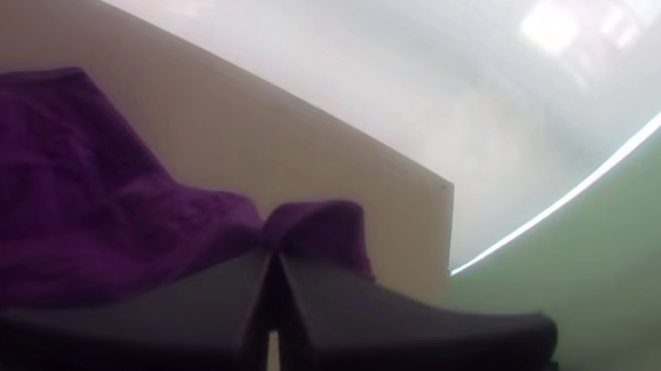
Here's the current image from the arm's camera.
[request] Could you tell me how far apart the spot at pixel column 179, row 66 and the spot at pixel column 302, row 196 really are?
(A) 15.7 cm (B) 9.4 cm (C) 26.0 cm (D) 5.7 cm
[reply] C
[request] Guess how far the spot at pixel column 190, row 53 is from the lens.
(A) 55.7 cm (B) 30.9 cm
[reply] A
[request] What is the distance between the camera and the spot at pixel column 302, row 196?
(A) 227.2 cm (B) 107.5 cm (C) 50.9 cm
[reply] C
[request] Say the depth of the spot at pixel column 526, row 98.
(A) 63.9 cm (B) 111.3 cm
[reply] A
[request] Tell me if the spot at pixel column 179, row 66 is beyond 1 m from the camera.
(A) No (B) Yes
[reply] A
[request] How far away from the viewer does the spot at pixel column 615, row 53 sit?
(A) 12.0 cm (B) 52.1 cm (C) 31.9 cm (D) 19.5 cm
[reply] B
